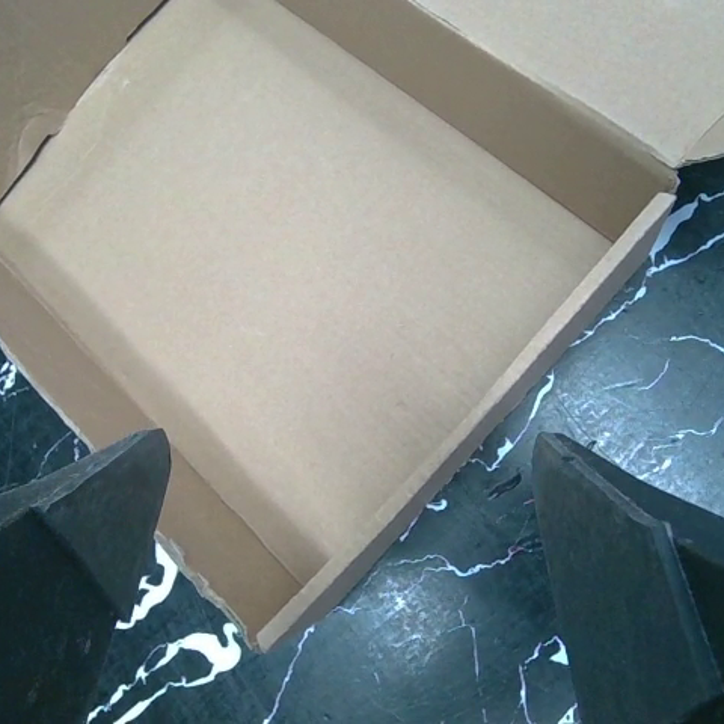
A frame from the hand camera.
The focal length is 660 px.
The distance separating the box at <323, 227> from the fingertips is 0.150 m.
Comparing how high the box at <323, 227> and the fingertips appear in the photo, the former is higher.
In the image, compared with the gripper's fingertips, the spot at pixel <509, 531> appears lower.
